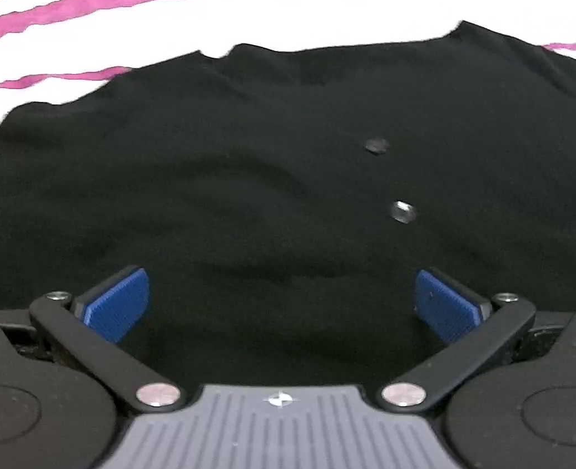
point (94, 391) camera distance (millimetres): 61
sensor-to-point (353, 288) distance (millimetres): 180
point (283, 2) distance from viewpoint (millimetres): 390
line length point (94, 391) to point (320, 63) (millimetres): 300
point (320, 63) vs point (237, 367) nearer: point (237, 367)
